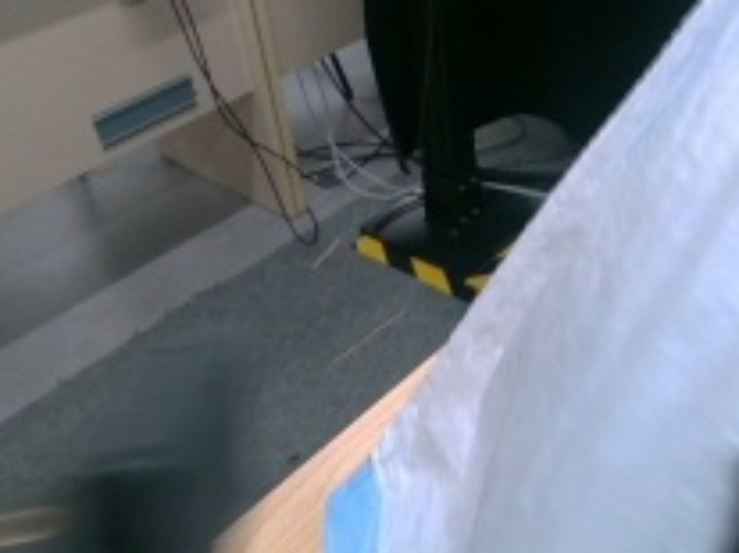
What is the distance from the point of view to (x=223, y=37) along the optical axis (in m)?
1.53

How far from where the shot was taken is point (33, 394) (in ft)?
4.71

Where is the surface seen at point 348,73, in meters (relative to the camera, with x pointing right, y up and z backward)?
(-0.062, 0.601, -2.357)

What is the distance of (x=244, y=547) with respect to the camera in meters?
0.43

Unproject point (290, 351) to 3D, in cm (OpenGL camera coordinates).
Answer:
(-14.6, -14.2, -144.7)

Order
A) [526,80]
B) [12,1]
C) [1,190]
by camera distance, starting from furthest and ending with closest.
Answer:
[526,80] → [1,190] → [12,1]

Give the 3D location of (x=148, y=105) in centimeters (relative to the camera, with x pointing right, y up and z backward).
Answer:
(-41.1, 31.6, -147.1)

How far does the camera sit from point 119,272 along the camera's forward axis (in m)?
1.72

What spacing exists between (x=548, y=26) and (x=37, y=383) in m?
1.17

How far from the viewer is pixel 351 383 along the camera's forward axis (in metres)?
1.36

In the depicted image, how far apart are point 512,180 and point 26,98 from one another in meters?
1.00

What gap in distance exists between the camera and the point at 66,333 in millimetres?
1566

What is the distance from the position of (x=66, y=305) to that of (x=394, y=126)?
0.78 metres

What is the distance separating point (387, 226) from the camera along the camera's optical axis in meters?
1.69

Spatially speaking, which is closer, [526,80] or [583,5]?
[583,5]

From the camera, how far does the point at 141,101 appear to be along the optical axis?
4.782ft

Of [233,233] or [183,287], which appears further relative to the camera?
[233,233]

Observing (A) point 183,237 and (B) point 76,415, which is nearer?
(B) point 76,415

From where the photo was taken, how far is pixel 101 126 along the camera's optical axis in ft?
4.67

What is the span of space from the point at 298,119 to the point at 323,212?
0.48 m

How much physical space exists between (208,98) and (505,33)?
587mm

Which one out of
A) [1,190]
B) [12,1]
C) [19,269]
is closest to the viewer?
[12,1]

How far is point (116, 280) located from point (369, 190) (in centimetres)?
61.7
